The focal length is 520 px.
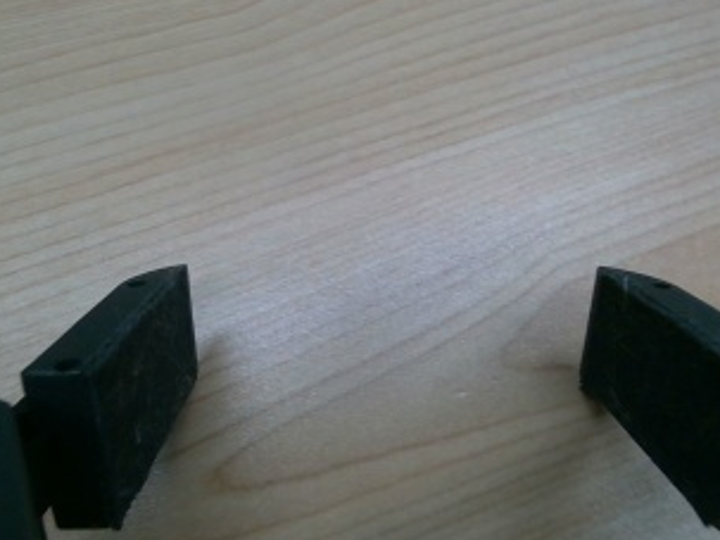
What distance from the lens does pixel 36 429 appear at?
62 mm

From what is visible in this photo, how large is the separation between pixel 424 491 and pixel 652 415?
0.137 feet

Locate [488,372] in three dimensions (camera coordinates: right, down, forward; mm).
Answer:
(26, 21, 108)

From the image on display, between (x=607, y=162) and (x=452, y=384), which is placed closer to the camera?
(x=452, y=384)

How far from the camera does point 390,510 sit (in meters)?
0.095

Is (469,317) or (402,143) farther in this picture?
(402,143)

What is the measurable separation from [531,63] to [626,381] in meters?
0.103

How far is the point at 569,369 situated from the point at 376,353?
40 mm

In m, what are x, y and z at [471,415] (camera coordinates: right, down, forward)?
(0.022, 0.029, 0.104)

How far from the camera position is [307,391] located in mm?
104

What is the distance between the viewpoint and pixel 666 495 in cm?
9.8

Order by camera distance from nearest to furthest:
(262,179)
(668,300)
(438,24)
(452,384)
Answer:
(668,300) → (452,384) → (262,179) → (438,24)

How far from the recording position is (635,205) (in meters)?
0.128

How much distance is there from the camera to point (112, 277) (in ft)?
0.374

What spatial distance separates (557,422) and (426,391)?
2.6 centimetres

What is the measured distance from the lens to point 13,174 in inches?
4.96

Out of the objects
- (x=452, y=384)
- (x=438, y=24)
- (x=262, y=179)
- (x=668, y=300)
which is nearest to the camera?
(x=668, y=300)

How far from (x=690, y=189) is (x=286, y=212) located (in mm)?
101

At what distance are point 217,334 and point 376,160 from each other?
2.31 inches

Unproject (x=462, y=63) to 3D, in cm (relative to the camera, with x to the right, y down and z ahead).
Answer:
(2.9, -6.0, 14.9)

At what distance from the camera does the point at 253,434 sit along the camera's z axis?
10.0 cm

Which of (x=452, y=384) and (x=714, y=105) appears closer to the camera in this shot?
(x=452, y=384)

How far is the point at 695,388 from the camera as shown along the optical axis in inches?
2.70
